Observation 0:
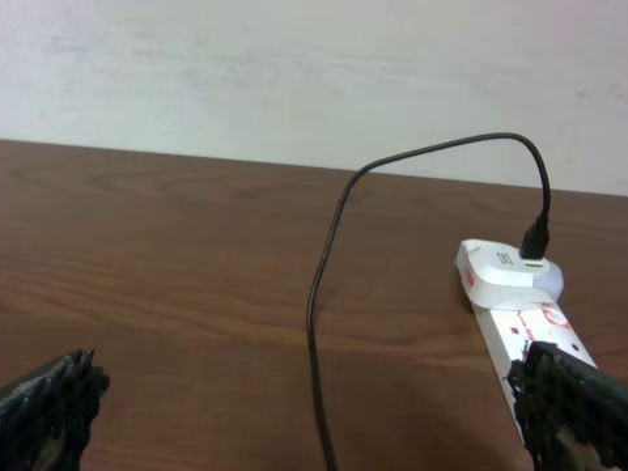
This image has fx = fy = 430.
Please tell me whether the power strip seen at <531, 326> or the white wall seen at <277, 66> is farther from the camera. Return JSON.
{"answer": "white wall"}
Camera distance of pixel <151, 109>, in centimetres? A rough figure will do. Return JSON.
{"answer_cm": 59}
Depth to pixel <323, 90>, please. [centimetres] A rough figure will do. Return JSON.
{"answer_cm": 57}
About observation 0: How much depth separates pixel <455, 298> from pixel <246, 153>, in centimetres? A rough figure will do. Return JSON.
{"answer_cm": 25}
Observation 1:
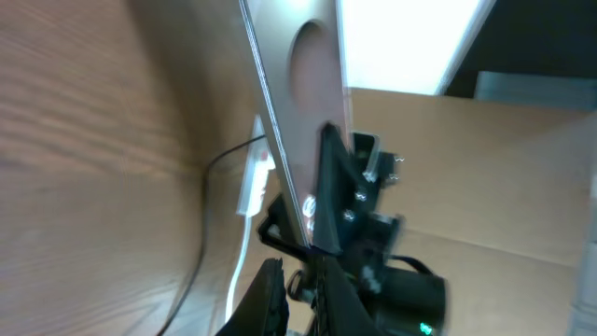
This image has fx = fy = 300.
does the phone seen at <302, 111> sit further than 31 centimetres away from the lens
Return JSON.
{"answer": false}
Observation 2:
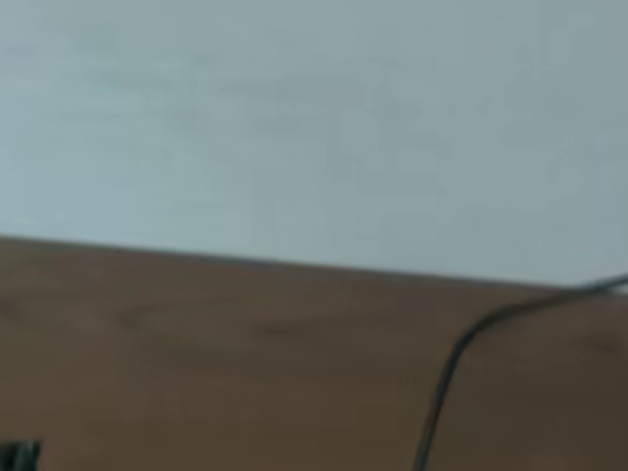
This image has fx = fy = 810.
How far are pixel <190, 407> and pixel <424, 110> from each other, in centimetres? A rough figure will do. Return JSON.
{"answer_cm": 27}
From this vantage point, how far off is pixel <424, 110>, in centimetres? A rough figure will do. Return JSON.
{"answer_cm": 60}
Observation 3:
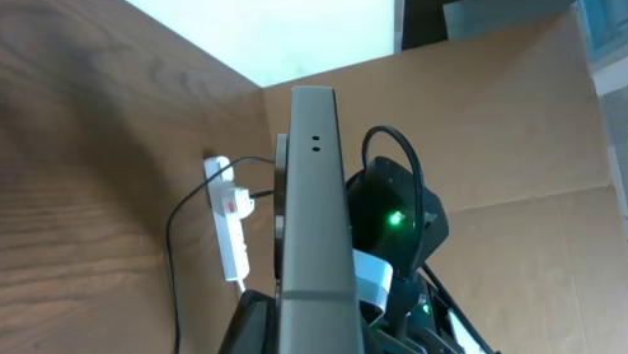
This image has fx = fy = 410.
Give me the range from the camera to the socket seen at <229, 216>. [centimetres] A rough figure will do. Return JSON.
{"answer_cm": 68}
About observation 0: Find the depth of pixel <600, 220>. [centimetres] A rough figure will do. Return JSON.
{"answer_cm": 51}
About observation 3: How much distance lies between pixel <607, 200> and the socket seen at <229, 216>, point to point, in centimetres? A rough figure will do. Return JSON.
{"answer_cm": 83}
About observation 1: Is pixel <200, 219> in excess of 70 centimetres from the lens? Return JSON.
{"answer": false}
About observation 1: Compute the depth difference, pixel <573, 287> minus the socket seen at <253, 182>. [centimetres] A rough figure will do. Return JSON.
{"answer_cm": 17}
